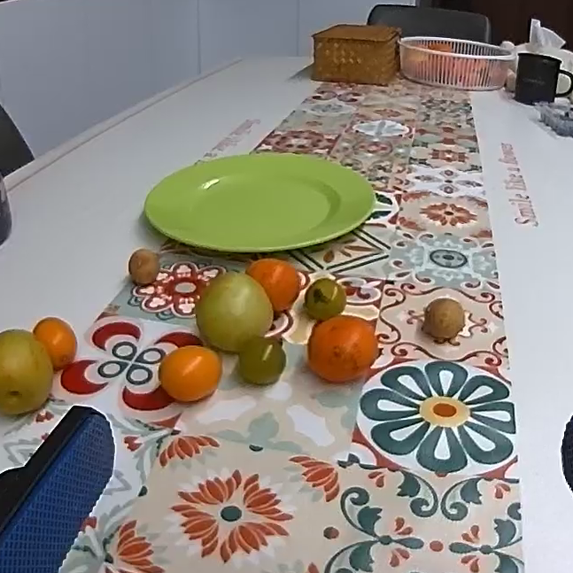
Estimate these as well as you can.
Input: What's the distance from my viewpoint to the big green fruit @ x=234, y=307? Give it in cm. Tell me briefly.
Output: The big green fruit @ x=234, y=307 is at a depth of 32.6cm.
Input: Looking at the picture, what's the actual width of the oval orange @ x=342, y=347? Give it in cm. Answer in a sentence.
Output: Side to side, the width of the oval orange @ x=342, y=347 is about 4.2cm.
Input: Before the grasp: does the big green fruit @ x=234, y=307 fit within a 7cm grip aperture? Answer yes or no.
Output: yes
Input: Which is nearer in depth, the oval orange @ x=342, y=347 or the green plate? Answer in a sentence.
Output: Between the oval orange @ x=342, y=347 and the green plate, the lens is nearest to the oval orange.
